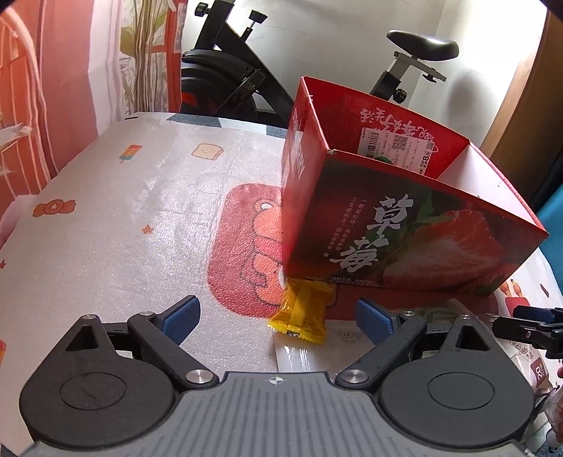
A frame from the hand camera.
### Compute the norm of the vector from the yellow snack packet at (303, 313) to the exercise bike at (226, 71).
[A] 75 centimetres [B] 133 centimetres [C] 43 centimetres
[A] 75 centimetres

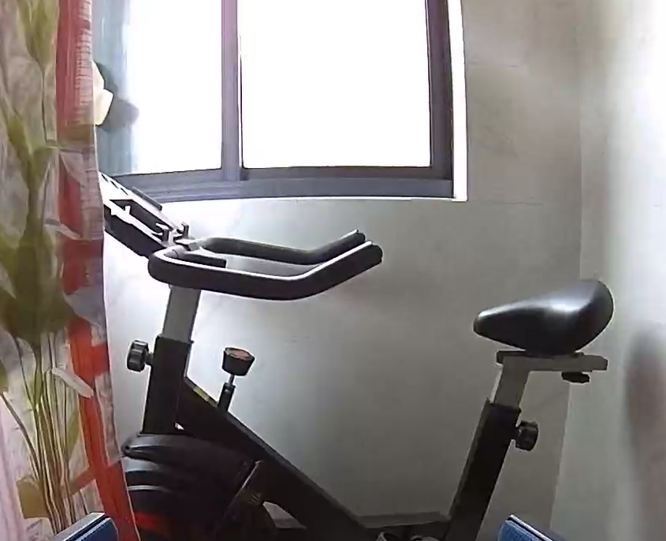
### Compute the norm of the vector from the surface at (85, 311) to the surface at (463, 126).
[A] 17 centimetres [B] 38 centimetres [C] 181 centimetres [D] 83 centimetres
[D] 83 centimetres

